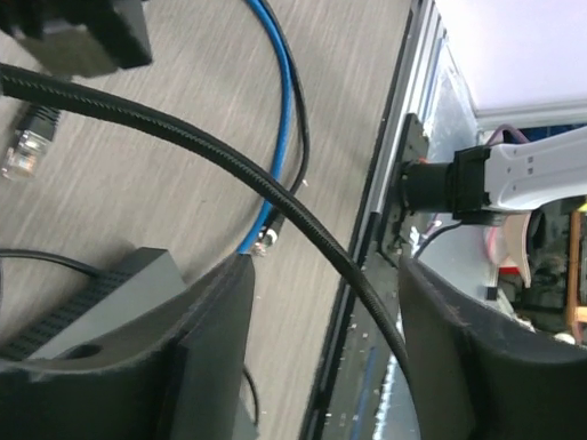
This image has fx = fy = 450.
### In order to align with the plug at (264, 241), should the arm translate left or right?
left

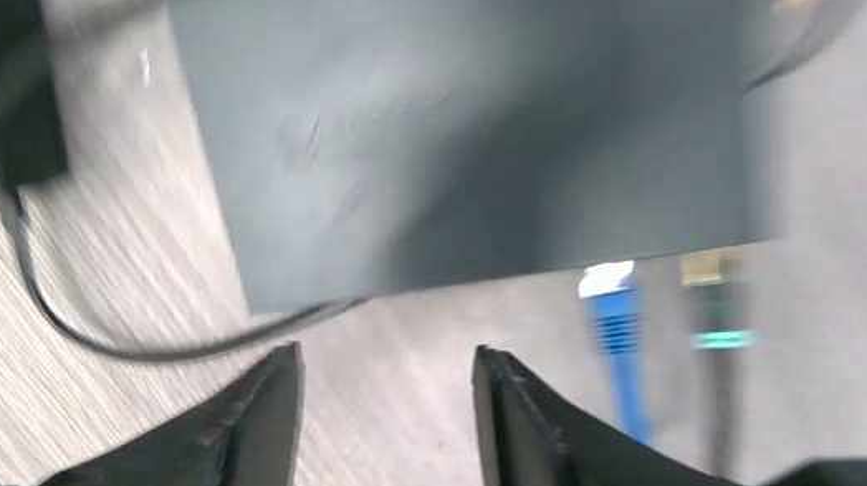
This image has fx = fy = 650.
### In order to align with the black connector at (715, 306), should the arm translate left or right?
right

